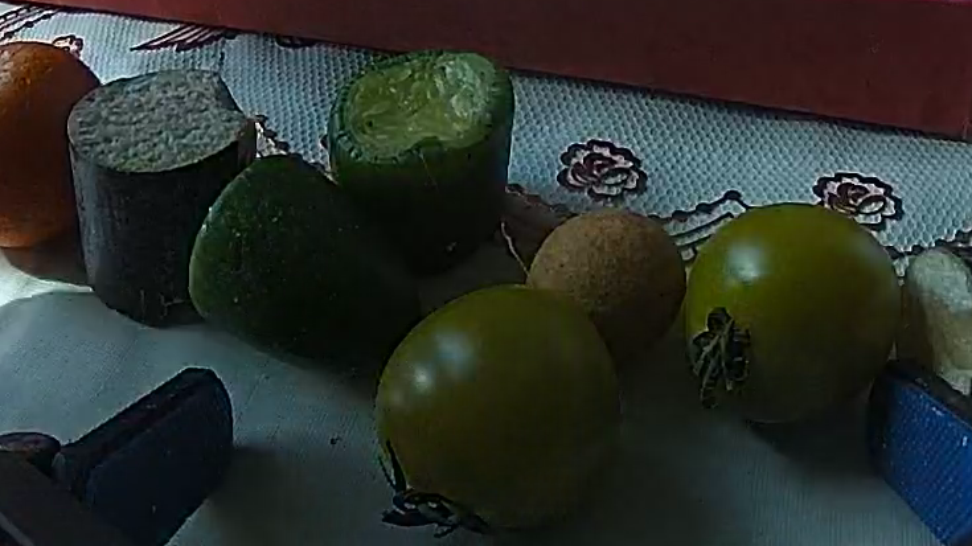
Is the green tomato located at (x=792, y=296) more than 0.7 inches wide, edge to edge? Yes or no? yes
Say the depth of the green tomato located at (x=792, y=296). I need it in inches. Reply in plain English. Somewhere near 5.4 inches.
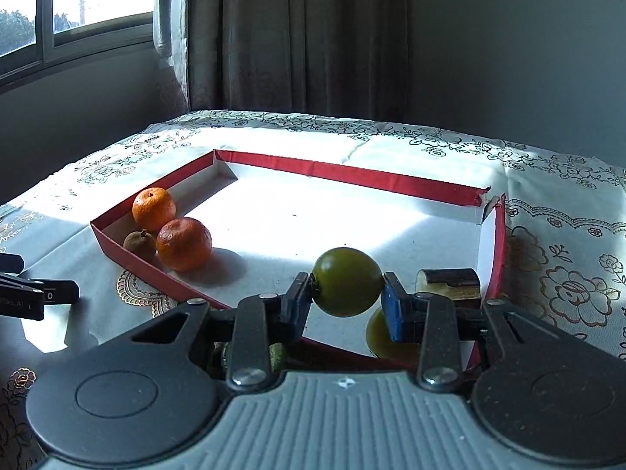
Say the depth of the green fruit located at (x=349, y=278). I need it in inches. Reply in plain English. Somewhere near 4.8 inches.
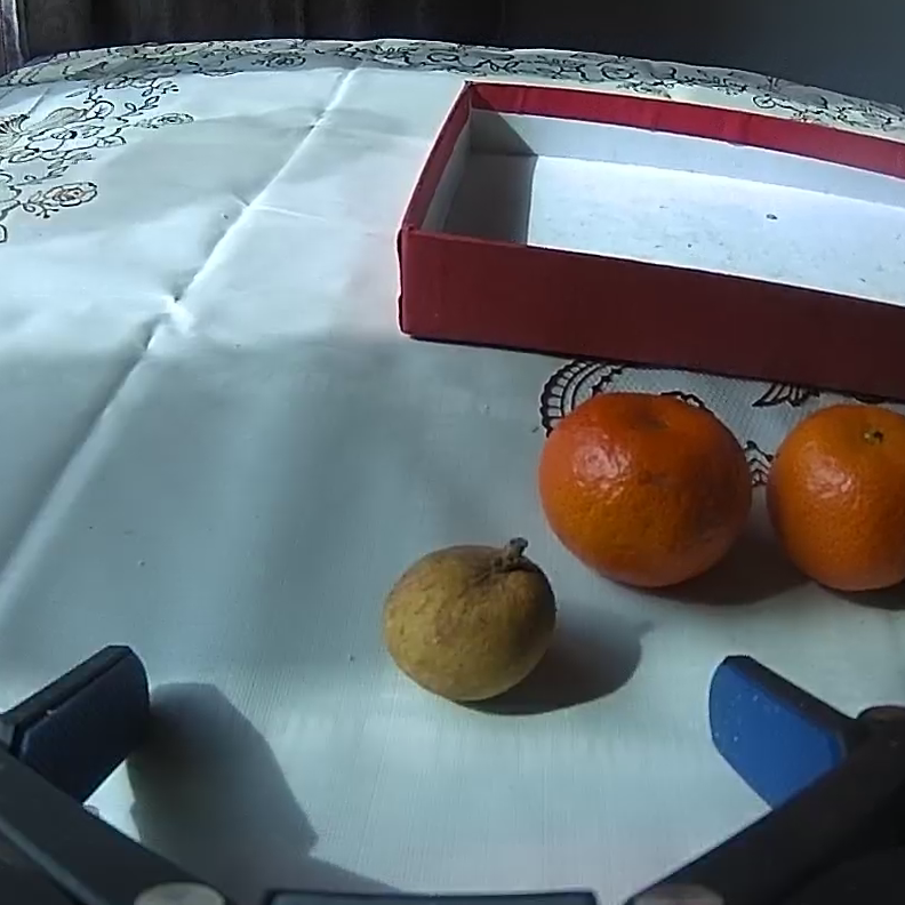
Say the depth of the brown fruit located at (x=469, y=621). I need it in inches. Reply in plain English. Somewhere near 5.6 inches.
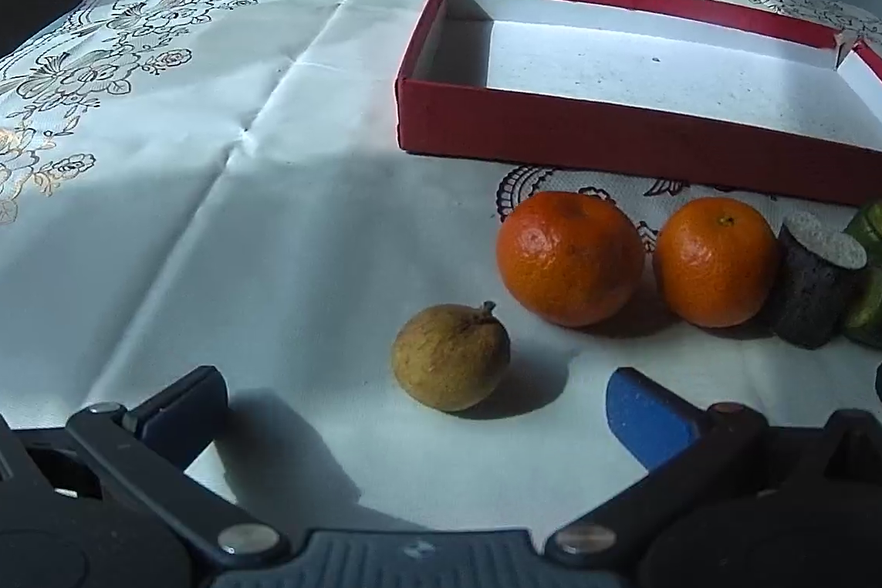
Say the depth of the patterned cloth. I need it in inches. Reply in plain English. Somewhere near 9.2 inches.
